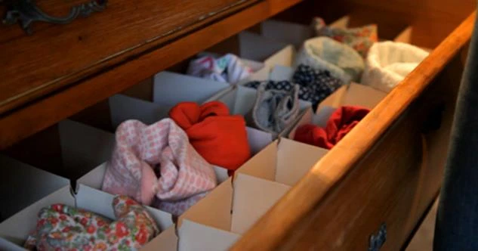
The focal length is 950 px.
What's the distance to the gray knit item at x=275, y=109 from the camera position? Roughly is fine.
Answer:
Maybe 125 cm.
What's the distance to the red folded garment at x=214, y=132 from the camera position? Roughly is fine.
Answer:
Maybe 116 cm.
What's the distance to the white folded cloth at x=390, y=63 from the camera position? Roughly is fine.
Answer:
Maybe 144 cm.
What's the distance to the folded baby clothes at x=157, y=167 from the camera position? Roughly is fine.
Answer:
Maybe 113 cm.
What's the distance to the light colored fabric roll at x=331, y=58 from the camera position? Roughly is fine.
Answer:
Maybe 146 cm.
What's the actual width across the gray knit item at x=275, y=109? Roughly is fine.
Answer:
Around 7 cm, I'd say.
